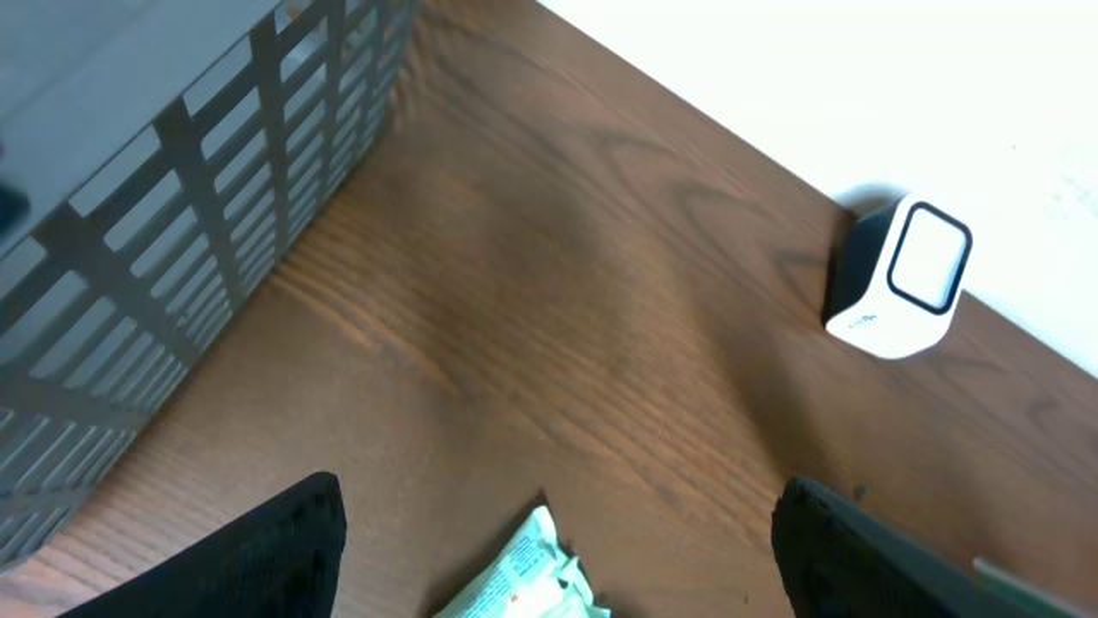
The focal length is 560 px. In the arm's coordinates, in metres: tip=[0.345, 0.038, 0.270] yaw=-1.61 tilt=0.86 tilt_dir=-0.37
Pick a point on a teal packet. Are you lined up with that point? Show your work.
Teal packet: pixel (532, 584)
Where the gripper would land if lowered straight down: (388, 508)
Gap right in the picture ~ 0.086 m
Gap up in the picture ~ -0.043 m
Picture right, in the arm's axes = (cos(yaw), sin(yaw)) = (cos(-1.61), sin(-1.61)) = (-0.039, -0.999)
Picture up, in the arm's axes = (-sin(yaw), cos(yaw)) = (0.999, -0.039)
Move = gap right * picture right + gap up * picture up = 0.086 * (-0.039, -0.999) + (-0.043) * (0.999, -0.039) = (-0.046, -0.084) m
Target = tip + move = (0.345, 0.038) + (-0.046, -0.084) = (0.299, -0.046) m
Length of the move = sqrt((-0.046)**2 + (-0.084)**2) = 0.096 m
Lined up (within 0.02 m)? 0.096 >= 0.02, so no
